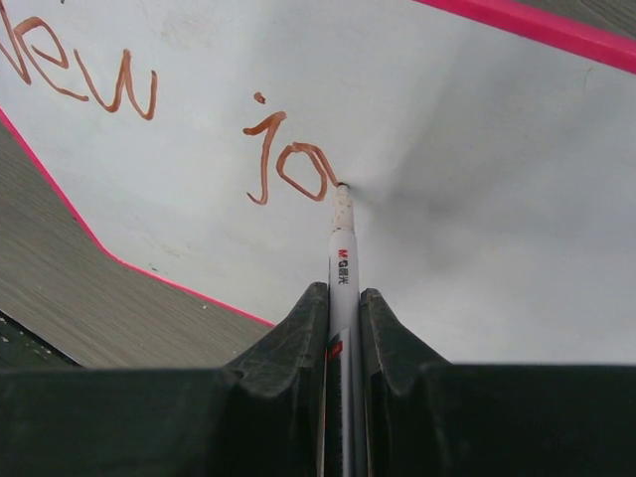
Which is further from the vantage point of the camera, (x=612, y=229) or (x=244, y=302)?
(x=244, y=302)

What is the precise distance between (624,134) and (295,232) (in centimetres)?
15.2

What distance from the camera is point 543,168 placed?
0.14 meters

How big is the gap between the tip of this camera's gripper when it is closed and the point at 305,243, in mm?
88

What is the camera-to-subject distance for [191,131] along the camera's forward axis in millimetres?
195

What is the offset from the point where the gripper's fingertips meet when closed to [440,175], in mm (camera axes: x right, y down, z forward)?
(36, -43, 7)

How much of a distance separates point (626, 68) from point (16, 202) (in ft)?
1.60

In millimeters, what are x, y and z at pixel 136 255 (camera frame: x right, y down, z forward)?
(-141, 14, 347)

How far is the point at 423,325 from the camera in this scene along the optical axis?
253 mm

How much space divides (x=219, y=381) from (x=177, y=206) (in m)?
0.23

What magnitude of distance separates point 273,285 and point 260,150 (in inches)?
5.01

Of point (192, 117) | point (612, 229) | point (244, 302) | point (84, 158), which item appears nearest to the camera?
point (612, 229)

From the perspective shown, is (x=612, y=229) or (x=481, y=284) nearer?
(x=612, y=229)

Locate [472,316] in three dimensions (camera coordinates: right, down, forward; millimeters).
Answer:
(83, 42, 225)

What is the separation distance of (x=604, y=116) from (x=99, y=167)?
0.812ft

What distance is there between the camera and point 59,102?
0.22 meters

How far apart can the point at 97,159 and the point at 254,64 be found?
13.9 centimetres

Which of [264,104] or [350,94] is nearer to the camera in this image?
[350,94]

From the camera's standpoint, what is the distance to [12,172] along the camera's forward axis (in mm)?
424

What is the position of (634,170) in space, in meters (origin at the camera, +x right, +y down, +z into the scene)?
(0.096, -0.021, 0.122)

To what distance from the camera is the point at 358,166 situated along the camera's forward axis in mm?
170

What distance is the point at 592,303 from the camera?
0.18m

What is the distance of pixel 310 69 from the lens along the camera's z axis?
14.4 centimetres

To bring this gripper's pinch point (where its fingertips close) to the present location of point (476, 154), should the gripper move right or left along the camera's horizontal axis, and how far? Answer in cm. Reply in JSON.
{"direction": "right", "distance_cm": 4.4}

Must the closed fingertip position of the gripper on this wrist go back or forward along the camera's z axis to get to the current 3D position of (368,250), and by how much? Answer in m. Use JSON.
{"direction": "forward", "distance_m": 0.066}

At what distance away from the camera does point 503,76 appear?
0.12 m

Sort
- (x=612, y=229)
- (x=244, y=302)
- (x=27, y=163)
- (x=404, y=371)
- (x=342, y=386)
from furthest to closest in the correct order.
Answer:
(x=27, y=163), (x=244, y=302), (x=612, y=229), (x=342, y=386), (x=404, y=371)
